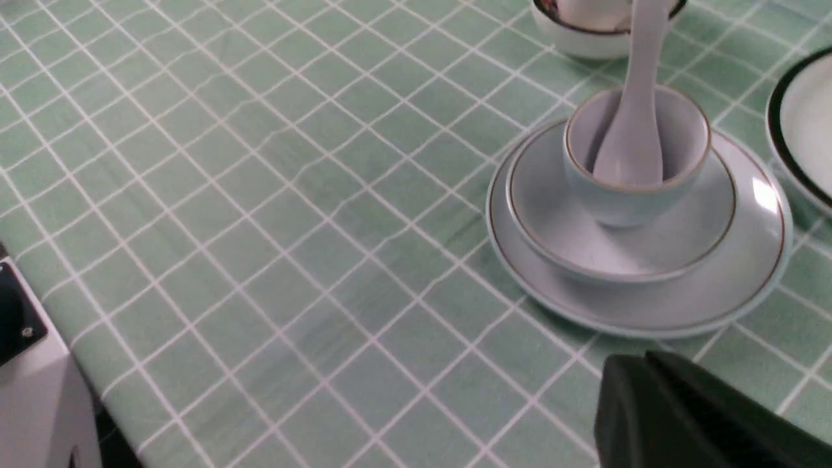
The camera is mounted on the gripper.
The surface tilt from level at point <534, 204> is 51 deg.
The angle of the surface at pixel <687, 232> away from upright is 45 deg.
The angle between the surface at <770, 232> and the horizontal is 14 deg.
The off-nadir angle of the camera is 33 deg.
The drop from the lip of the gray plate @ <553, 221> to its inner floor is 0.037 m.
